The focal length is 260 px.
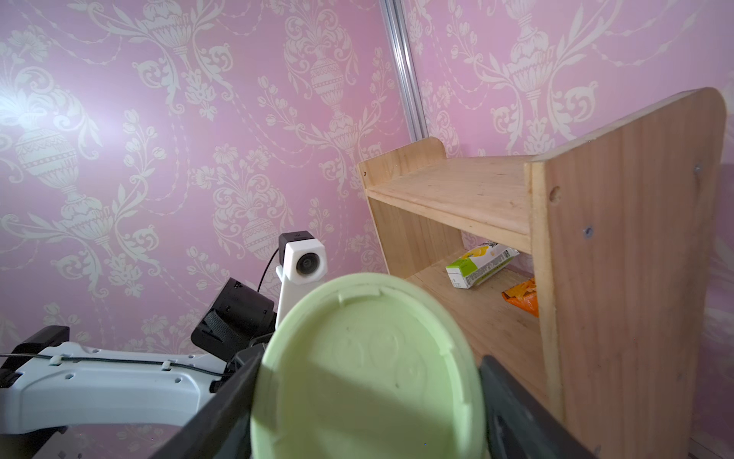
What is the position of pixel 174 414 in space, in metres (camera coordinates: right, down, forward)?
(-0.208, 0.189, 0.276)

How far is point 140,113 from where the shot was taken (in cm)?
51.3

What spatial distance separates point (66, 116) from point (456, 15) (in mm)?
758

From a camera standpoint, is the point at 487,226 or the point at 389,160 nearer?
the point at 487,226

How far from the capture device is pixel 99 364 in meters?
0.267

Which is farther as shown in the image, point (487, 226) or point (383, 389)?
point (487, 226)

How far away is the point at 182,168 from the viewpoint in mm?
555

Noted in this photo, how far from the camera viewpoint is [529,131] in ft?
1.480

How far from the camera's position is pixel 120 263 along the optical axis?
0.548 meters

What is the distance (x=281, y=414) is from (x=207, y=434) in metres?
0.024

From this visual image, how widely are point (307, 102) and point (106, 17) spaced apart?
0.374 meters

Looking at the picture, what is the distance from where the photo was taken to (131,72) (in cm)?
49.7

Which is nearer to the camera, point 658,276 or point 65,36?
point 658,276

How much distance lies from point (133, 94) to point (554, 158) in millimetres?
700

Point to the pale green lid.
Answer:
(369, 358)

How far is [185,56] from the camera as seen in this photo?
1.710 feet

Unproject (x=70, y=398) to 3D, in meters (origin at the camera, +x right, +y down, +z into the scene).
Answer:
(-0.284, 0.154, 0.246)

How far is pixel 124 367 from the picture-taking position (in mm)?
271
